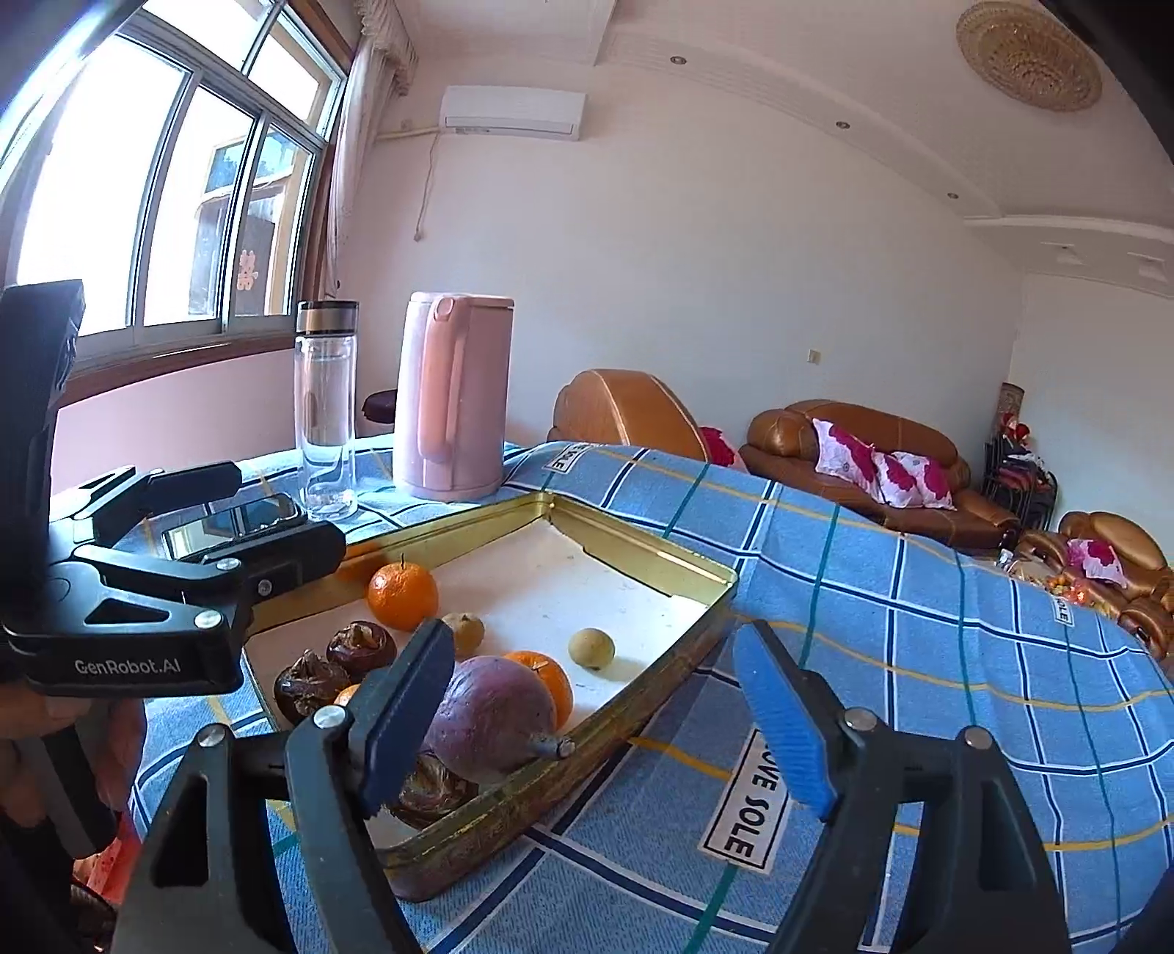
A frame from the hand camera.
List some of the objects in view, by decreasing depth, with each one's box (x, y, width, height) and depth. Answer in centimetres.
1. brown leather sofa: [740, 399, 280, 152], 239.2 cm
2. pink floral pillow: [892, 451, 64, 58], 228.9 cm
3. pink floral pillow: [812, 419, 72, 84], 216.5 cm
4. pink floral pillow: [872, 451, 52, 58], 212.2 cm
5. brown leather sofa: [547, 369, 162, 92], 139.5 cm
6. pink kettle: [393, 292, 121, 209], 43.5 cm
7. clear glass bottle: [294, 300, 64, 220], 34.4 cm
8. small green-yellow fruit: [569, 627, 46, 43], 25.4 cm
9. small green-yellow fruit: [442, 613, 43, 45], 24.8 cm
10. dark brown fruit: [326, 620, 71, 62], 21.2 cm
11. orange tangerine: [504, 650, 70, 80], 20.2 cm
12. dark brown fruit: [274, 649, 78, 76], 17.4 cm
13. purple round fruit: [423, 656, 151, 128], 14.3 cm
14. dark brown fruit: [388, 751, 90, 78], 14.1 cm
15. gold rectangular tray: [247, 492, 490, 408], 10.7 cm

